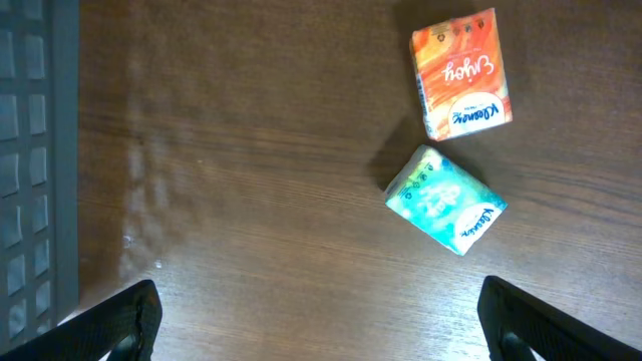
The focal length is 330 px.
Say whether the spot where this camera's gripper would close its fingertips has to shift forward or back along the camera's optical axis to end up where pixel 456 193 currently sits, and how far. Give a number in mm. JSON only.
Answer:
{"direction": "forward", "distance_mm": 138}

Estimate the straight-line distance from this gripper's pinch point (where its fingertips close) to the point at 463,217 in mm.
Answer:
177

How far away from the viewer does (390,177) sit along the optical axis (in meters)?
0.26

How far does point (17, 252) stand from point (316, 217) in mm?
211

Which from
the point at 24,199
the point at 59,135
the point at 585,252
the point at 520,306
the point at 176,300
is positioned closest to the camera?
the point at 520,306

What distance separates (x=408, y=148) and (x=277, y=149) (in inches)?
4.13

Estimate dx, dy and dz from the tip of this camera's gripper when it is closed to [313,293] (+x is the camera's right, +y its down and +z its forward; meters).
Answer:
(-0.007, 0.067, 0.200)

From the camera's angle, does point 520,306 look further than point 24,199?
No

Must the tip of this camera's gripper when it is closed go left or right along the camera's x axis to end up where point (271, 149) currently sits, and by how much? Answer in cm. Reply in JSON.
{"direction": "left", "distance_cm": 4.0}

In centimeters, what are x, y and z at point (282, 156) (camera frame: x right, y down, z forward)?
(-3.3, -2.0, 26.6)

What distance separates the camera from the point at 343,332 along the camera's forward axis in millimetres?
303

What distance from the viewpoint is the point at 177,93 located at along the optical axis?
0.26 m

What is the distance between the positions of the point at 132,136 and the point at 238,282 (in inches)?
6.12

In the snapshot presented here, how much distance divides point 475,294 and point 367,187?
137mm

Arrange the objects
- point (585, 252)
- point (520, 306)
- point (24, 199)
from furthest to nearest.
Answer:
point (585, 252) → point (24, 199) → point (520, 306)

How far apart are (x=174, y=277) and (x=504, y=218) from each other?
295 millimetres

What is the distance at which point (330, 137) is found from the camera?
260 mm

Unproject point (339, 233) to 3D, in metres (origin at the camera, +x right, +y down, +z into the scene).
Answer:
(0.015, 0.044, 0.279)

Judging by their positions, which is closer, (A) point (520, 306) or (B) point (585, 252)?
(A) point (520, 306)

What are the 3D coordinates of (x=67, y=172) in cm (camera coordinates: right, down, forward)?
(-20.9, -0.7, 26.4)

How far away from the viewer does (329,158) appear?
26.4 centimetres

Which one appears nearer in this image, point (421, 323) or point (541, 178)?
point (541, 178)

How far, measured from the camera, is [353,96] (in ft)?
0.82

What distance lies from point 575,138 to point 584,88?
0.121ft

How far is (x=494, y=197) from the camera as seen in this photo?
0.23 metres

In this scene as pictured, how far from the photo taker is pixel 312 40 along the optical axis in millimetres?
243

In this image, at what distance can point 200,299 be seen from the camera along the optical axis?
0.30m
